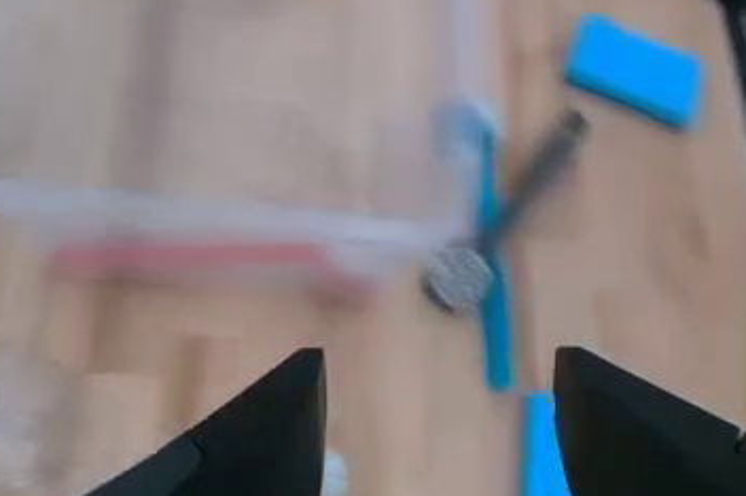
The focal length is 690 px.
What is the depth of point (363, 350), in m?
0.428
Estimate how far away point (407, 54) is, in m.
0.517
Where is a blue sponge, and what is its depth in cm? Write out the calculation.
Position in the image: (624, 66)
Endpoints: (574, 45), (695, 96)
Size in the image = sqrt((695 - 574)^2 + (96 - 45)^2) = 131 px
True size ≈ 10.2 cm
Distance = focal length * true size / size in the image = 690 * 10.2 / 131 = 53.7 cm
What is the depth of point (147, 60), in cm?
48.0
